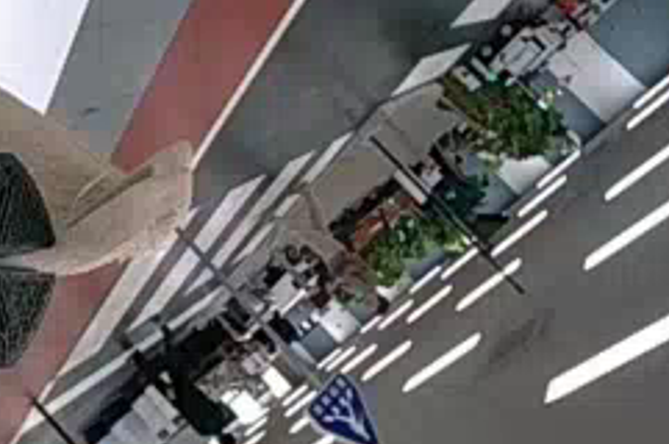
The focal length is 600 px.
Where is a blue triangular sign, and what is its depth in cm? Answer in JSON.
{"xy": [340, 412], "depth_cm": 351.1}
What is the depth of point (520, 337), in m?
5.82
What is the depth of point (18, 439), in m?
6.42
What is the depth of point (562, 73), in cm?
1292.7
